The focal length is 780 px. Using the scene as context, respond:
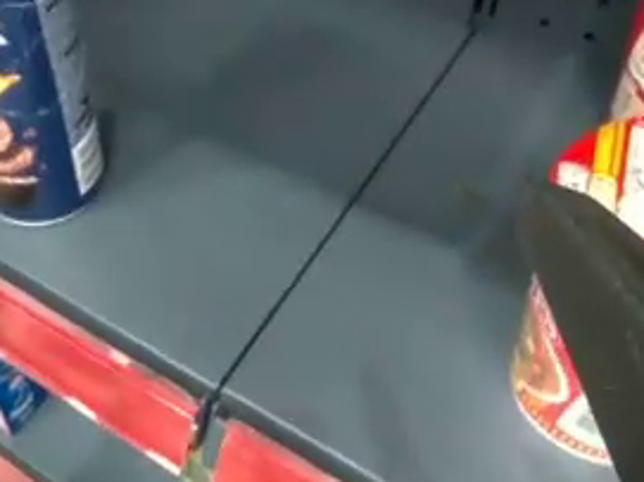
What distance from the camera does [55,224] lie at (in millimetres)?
375

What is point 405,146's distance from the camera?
420mm

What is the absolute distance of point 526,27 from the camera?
48.3cm

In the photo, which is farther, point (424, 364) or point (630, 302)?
point (424, 364)

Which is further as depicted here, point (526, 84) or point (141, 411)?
point (526, 84)

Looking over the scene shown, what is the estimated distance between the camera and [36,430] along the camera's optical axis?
70.6 centimetres

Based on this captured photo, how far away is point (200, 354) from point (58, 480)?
42.8cm

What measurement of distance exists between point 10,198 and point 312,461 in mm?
186

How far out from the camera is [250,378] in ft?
1.097

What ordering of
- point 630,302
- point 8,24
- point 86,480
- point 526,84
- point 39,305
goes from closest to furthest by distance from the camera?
point 630,302 → point 8,24 → point 39,305 → point 526,84 → point 86,480

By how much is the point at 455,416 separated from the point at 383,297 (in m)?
0.061

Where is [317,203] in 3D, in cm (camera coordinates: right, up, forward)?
(-0.4, 1.9, 39.4)

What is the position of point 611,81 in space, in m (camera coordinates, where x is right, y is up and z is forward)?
(0.154, 0.088, 0.462)

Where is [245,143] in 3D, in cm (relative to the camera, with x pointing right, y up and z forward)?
(-4.1, 5.2, 41.4)

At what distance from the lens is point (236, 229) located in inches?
14.99

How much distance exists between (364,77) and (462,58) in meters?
0.058

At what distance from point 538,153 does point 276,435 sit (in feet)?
0.669

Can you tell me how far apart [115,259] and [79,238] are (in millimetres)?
23

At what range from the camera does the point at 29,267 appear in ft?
1.181

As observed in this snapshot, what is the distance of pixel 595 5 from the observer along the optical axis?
46.6 cm

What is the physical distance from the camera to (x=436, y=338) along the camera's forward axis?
1.163 ft

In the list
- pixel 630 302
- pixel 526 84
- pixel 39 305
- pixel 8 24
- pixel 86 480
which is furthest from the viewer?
pixel 86 480

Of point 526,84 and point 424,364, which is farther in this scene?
point 526,84
